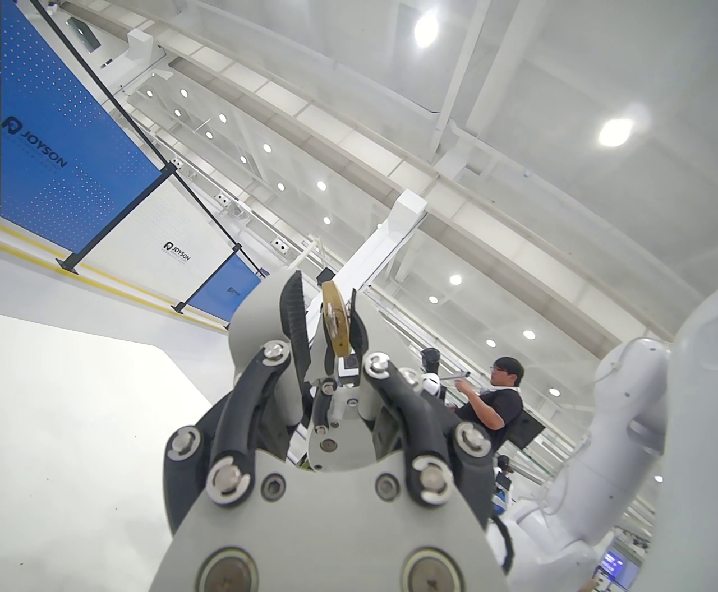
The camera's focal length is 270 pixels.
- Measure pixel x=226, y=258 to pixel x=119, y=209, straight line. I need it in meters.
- approximately 1.50 meters
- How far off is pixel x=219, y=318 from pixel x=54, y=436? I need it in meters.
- approximately 4.63 meters
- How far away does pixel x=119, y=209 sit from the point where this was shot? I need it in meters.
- approximately 2.03 meters
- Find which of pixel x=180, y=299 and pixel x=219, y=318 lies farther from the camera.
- pixel x=219, y=318
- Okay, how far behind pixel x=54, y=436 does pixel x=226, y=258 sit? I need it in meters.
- approximately 3.23 meters
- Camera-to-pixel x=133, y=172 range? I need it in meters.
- approximately 1.94 meters
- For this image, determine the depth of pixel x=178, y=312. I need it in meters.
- approximately 3.28 meters
